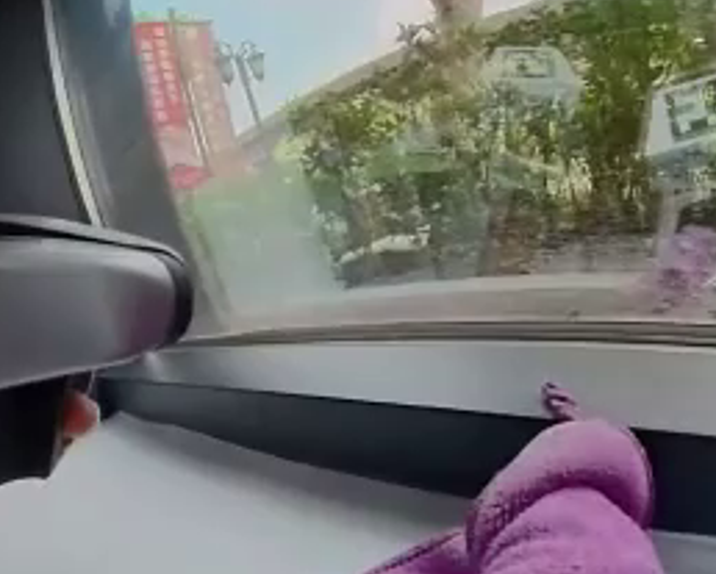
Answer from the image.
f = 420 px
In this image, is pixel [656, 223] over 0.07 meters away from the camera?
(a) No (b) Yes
b
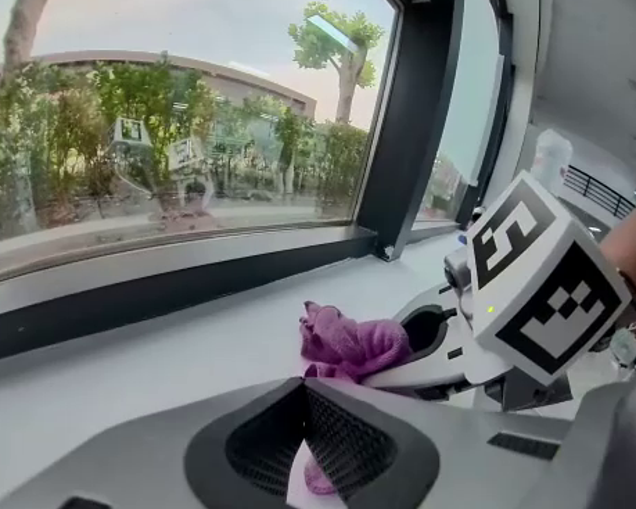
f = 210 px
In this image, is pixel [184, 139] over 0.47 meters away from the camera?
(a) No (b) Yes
a
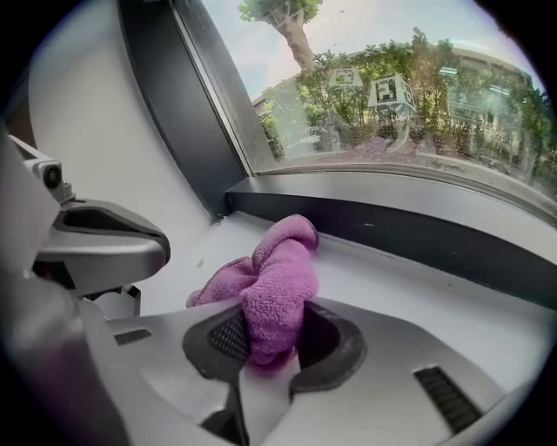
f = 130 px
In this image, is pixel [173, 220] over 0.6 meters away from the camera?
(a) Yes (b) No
b
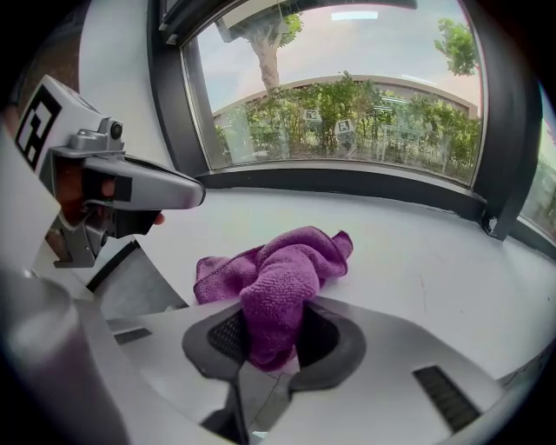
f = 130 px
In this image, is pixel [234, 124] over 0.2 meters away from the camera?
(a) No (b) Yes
b
